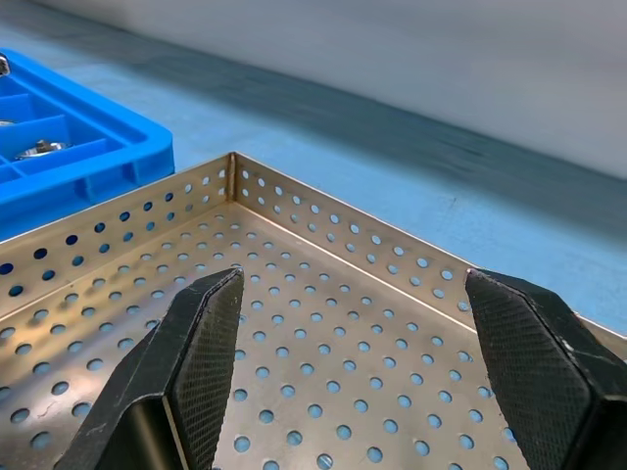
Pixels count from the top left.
Query: Measured from the camera, is the point at (270, 134) farther than the point at (71, 187)?
Result: yes
Query: Compute the depth of the point at (497, 215) in camera coordinates. In centimeters, please.
Result: 30.8 cm
Query: If I'm looking through this camera, how far away is the point at (374, 190), in centimeters?
Result: 31.5 cm
